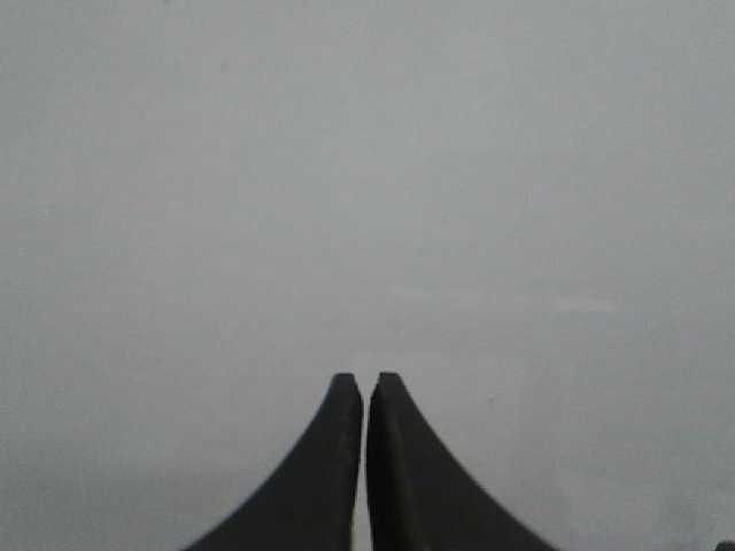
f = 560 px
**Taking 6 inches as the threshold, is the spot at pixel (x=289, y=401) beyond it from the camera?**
yes

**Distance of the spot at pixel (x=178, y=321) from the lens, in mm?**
It's 216 millimetres away.

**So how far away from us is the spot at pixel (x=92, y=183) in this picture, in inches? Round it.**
Close to 8 inches.

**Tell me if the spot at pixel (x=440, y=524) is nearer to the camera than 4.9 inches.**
yes

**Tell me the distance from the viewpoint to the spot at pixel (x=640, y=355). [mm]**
227 millimetres from the camera.

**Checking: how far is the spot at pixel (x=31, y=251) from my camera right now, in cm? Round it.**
It's 21 centimetres away.

